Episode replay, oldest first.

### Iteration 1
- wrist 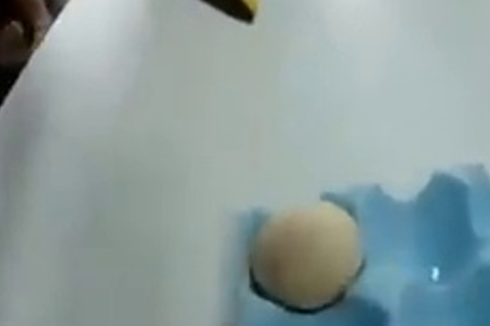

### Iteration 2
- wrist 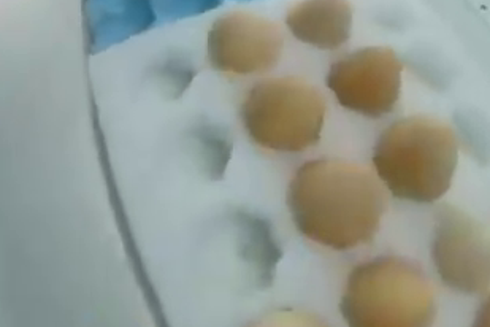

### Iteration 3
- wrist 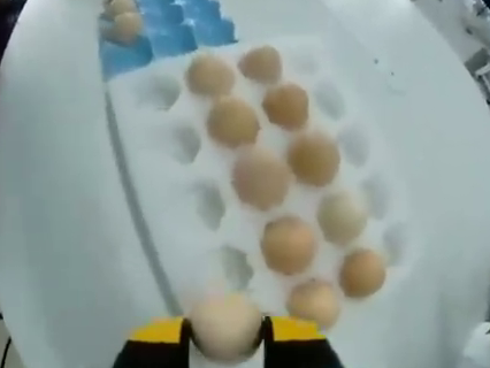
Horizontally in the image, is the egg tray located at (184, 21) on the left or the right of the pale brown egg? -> left
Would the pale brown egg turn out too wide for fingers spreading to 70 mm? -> no
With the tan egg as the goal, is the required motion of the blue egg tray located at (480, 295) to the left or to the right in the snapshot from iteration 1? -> left
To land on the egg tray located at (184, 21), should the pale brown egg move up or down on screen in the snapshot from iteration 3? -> up
